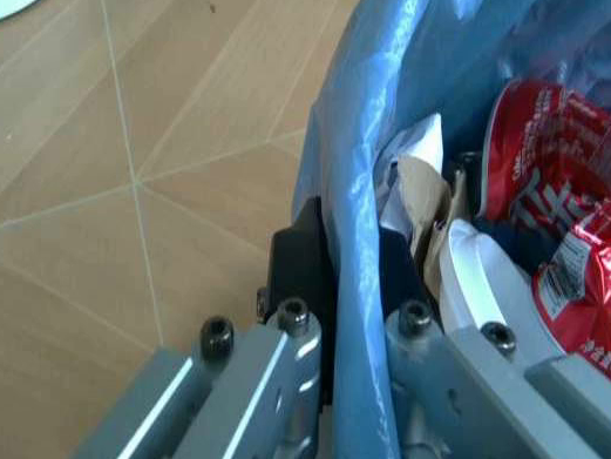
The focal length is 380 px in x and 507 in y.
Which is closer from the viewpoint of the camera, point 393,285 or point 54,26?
point 393,285

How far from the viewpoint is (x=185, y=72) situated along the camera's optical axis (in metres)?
0.641

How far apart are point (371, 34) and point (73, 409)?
0.434 metres

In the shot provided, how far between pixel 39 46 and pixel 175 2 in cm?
23.9

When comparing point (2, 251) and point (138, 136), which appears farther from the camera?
point (138, 136)

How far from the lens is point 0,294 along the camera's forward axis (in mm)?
445

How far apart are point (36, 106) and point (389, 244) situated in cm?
64.6

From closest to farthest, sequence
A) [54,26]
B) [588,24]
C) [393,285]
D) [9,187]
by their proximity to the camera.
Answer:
[393,285] < [588,24] < [9,187] < [54,26]

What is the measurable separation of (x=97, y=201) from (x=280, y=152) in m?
0.265

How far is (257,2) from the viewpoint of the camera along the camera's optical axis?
2.456 ft

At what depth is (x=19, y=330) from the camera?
1.410 feet

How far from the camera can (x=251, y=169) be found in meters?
0.570

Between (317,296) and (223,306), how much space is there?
39.1cm

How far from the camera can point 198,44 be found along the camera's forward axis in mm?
677

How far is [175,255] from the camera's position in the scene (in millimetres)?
495

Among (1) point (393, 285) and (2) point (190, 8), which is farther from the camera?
(2) point (190, 8)

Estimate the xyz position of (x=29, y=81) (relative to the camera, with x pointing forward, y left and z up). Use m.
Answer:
(0.589, 0.436, 0.175)

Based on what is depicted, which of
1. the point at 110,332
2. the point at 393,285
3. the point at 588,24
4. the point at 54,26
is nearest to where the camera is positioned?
the point at 393,285

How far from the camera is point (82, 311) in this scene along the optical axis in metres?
0.449

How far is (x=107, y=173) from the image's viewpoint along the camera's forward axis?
535 millimetres

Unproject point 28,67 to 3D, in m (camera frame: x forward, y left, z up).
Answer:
(0.601, 0.447, 0.196)

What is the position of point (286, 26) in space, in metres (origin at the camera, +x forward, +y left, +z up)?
(0.728, 0.036, 0.293)

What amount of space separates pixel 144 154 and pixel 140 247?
0.121 m
